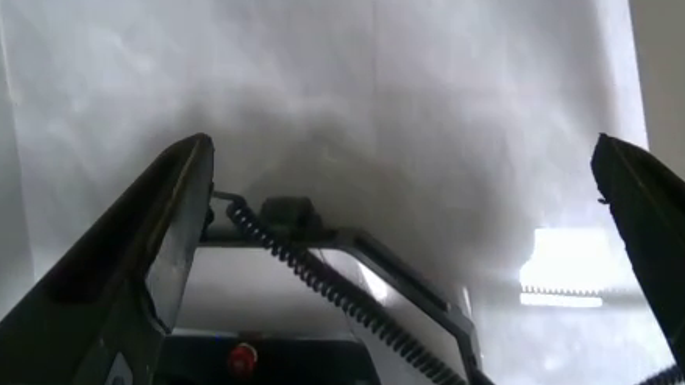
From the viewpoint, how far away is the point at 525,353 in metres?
0.744

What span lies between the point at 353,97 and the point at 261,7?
178mm

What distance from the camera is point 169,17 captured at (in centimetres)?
72.3

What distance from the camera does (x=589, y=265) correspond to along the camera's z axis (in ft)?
2.236

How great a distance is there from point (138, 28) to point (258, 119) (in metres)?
0.219

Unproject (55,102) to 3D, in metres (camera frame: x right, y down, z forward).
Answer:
(-0.438, -0.139, 0.791)

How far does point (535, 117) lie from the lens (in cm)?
65.3

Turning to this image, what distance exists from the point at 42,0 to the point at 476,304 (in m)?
0.776

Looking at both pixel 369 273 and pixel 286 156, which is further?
pixel 286 156

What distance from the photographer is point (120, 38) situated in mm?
746

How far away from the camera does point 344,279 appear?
1.555 feet

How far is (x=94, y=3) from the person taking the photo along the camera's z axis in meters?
0.739

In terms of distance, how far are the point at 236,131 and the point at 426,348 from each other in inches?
16.60

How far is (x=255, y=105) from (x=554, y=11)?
423 mm

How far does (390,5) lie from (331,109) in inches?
6.38

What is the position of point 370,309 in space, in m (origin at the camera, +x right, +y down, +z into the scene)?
(0.027, 0.107, 0.472)

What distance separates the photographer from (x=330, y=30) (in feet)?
2.239

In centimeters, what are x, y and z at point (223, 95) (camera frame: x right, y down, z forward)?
(-17.0, -14.1, 73.8)

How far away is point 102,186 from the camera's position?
2.693 feet

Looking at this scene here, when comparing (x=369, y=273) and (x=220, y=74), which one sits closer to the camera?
(x=369, y=273)
